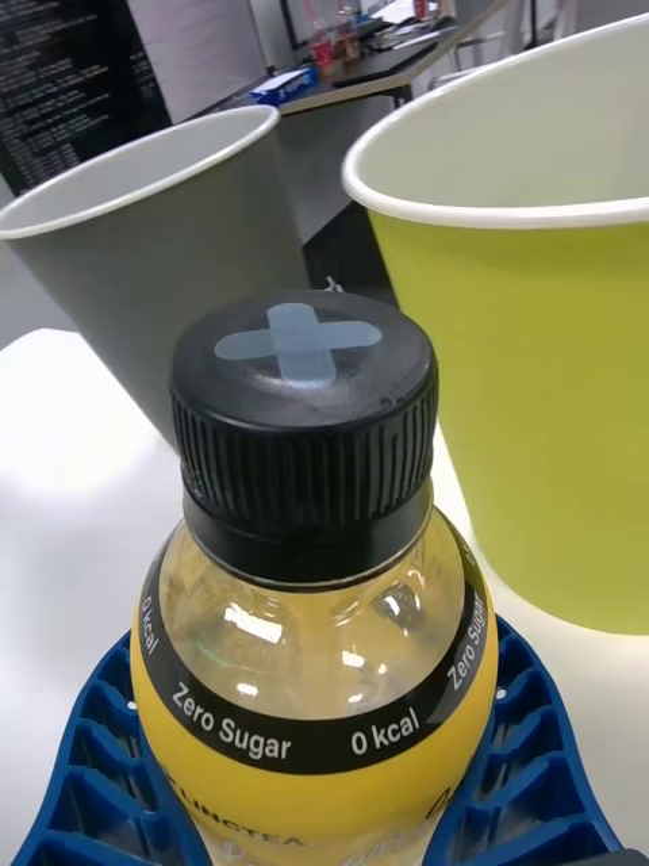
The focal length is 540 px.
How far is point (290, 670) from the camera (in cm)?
8.1
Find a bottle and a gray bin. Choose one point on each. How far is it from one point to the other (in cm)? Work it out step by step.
Bottle: pixel (311, 644), depth ≈ 8.1 cm
Gray bin: pixel (135, 248), depth ≈ 29.9 cm
Difference across the image ≈ 17.2 cm
Depth difference = 29.9 - 8.1 = 21.8 cm
Distance = √(difference across the image² + depth difference²) = √(17.2² + 21.8²) = 27.8 cm
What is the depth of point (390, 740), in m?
0.081
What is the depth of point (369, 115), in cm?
300.4
